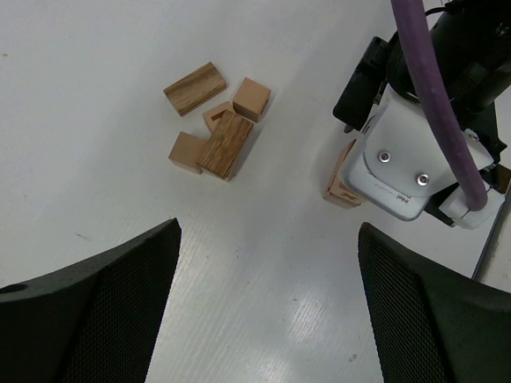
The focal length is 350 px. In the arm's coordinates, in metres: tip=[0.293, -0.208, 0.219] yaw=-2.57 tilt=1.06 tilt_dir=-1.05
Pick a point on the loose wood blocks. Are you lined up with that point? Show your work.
Loose wood blocks: pixel (218, 129)
Going straight down, the gripper lands at: (257, 239)
Gap right in the image ≈ -0.039 m
Gap up in the image ≈ 0.100 m
Image right, in the arm's axes = (cos(yaw), sin(yaw)) = (cos(-2.57), sin(-2.57)) = (-0.841, -0.541)
Image up, in the arm's axes = (-sin(yaw), cos(yaw)) = (0.541, -0.841)
Move = gap right × image right + gap up × image up = -0.039 × (-0.841, -0.541) + 0.100 × (0.541, -0.841) = (0.087, -0.063) m
Goal = tip + move = (0.293, -0.208) + (0.087, -0.063) = (0.380, -0.271) m
Length of the move = √(0.087² + (-0.063)²) = 0.107 m
Lined up (within 0.02 m)? 0.107 ≥ 0.02, so no
